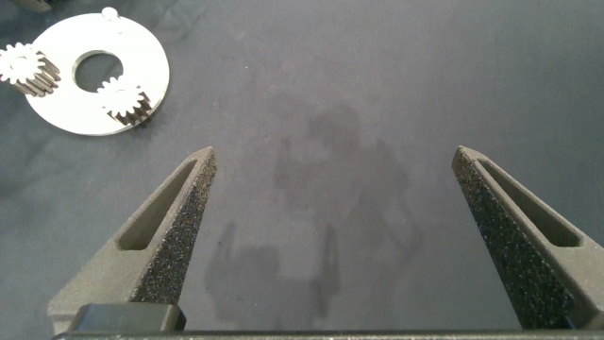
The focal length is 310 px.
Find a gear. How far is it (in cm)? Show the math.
Location: (28, 70)
Edge pixels: (18, 89), (37, 51)
Apparent size = √((37 − 18)² + (89 − 51)²) = 42 px
Real size ≈ 4.0 cm
Depth = focal length × real size ÷ apparent size = 310 × 4.0 ÷ 42 = 29.5 cm
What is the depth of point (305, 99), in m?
0.35
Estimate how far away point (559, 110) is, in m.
0.41
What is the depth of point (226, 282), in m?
0.30
